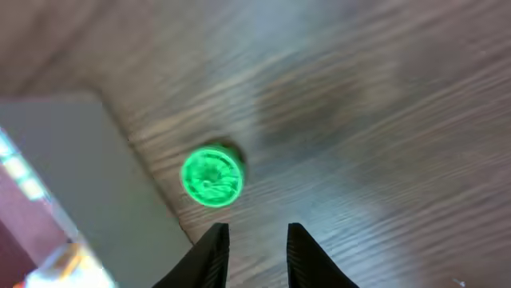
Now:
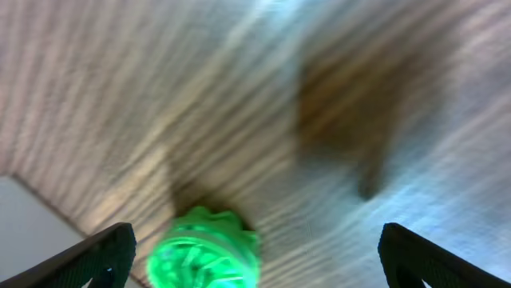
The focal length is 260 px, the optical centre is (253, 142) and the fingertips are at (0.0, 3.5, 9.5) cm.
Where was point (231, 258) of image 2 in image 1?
[236, 167]
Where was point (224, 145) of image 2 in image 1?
[242, 112]
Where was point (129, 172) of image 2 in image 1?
[182, 111]
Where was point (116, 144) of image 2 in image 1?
[181, 93]
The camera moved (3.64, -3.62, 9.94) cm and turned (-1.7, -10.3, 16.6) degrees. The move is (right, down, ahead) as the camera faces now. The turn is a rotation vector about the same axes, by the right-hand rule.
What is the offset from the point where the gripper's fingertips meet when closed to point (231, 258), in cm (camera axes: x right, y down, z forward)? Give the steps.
Match in image 1: (236, 167)
Lens distortion: small
With the camera's turn undone = (236, 167) rotated by (1.7, 10.3, -16.6) degrees = (289, 157)
Disparity in y = 157 - 258 = -101 px
Pixels from centre = 157 - 142 = 15 px
Depth = (focal length * move down - pixels from centre * move ahead) / disparity = (260 * (-3.62) - 15 * 9.94) / (-101) = (-941.2 - 149.1) / (-101) = -1090.3 / (-101) = 10.8 cm
Right of the camera = (x - centre x) * depth / focal length = (231 - 253) * 10.8 / 260 = -0.9 cm
Down from the camera = (y - centre y) * depth / focal length = (258 - 142) * 10.8 / 260 = 4.8 cm
Offset = (right, down, depth) - fingertips = (-0.9, 4.8, 10.8) - (0.0, 3.5, 9.5) = (-0.9, 1.3, 1.3) cm
Between the fingers? maybe
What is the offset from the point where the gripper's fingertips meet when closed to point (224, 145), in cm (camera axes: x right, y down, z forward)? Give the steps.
Match in image 1: (242, 112)
Lens distortion: small
With the camera's turn undone = (242, 112) rotated by (1.7, 10.3, -16.6) degrees = (279, 102)
Disparity in x = 279 - 224 = 55 px
Pixels from centre = 279 - 253 = 26 px
Depth = (focal length * move right - pixels from centre * move ahead) / disparity = (260 * 3.64 - 26 * 9.94) / 55 = (946.4 - 258.44) / 55 = 687.96 / 55 = 12.5 cm
Right of the camera = (x - centre x) * depth / focal length = (224 - 253) * 12.5 / 260 = -1.4 cm
Down from the camera = (y - centre y) * depth / focal length = (145 - 142) * 12.5 / 260 = 0.1 cm
Offset = (right, down, depth) - fingertips = (-1.4, 0.1, 12.5) - (0.0, 3.5, 9.5) = (-1.4, -3.4, 3.0) cm
Between the fingers? no
